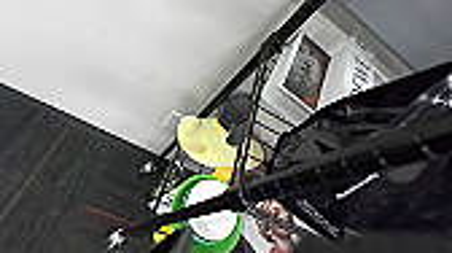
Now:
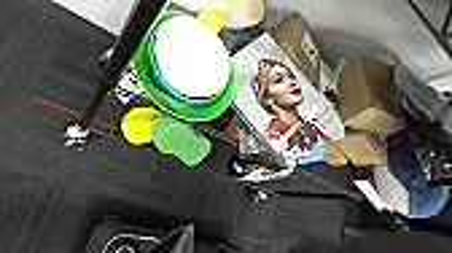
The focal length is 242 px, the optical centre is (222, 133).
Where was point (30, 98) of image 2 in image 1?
[85, 207]
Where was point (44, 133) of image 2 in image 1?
[91, 237]
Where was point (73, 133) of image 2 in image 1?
[115, 238]
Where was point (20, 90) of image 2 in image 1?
[77, 201]
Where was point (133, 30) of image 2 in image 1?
[175, 220]
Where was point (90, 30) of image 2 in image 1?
[133, 151]
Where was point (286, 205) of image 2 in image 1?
out of view
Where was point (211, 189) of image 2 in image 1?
out of view
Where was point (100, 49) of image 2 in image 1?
[140, 163]
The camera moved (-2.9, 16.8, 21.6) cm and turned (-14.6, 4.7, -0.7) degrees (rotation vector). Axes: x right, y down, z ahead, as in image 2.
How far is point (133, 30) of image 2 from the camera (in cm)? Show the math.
Match in image 1: (175, 220)
Lens distortion: small
Without the rotation = (175, 220) rotated by (14.6, -4.7, 0.7) degrees = (156, 155)
Shift in y = 155 - 30 = 125 px
Pixels from centre = 155 - 133 = 22 px
Depth = (focal length * move down - pixels from centre * move ahead) / shift = (242 * 16.8 - 22 * 21.6) / 125 = (4065.6 - 475.2) / 125 = 3590.4 / 125 = 28.7 cm
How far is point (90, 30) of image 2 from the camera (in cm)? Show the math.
Match in image 1: (133, 151)
Lens distortion: small
Without the rotation = (133, 151) rotated by (14.6, -4.7, 0.7) degrees = (108, 87)
Shift in y = 87 - 30 = 57 px
Pixels from centre = 87 - 133 = -46 px
Depth = (focal length * move down - pixels from centre * move ahead) / shift = (242 * 16.8 - (-46) * 21.6) / 57 = (4065.6 - (-993.6)) / 57 = 5059.2 / 57 = 88.8 cm
